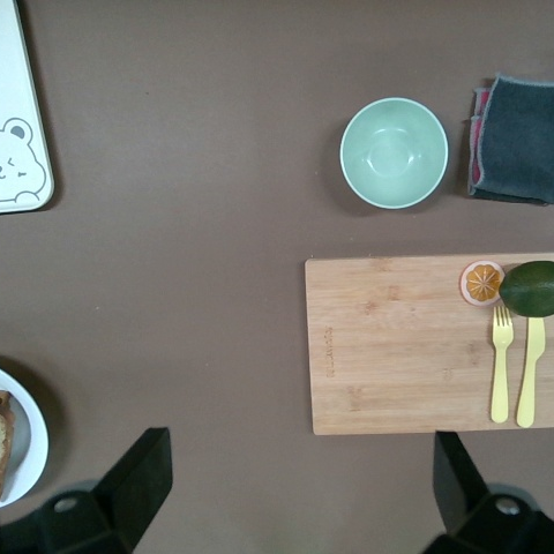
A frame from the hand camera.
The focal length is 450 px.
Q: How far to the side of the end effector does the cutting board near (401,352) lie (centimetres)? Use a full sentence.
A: With respect to the gripper tips, the lateral displacement of the cutting board near (401,352) is 9.9 centimetres to the right.
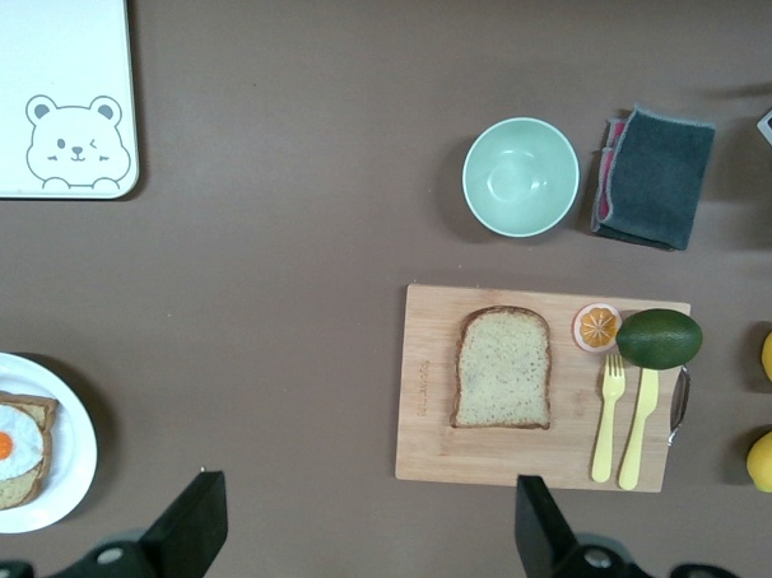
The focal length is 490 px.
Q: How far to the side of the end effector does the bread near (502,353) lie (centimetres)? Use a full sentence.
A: With respect to the gripper tips, the lateral displacement of the bread near (502,353) is 12.4 centimetres to the right.
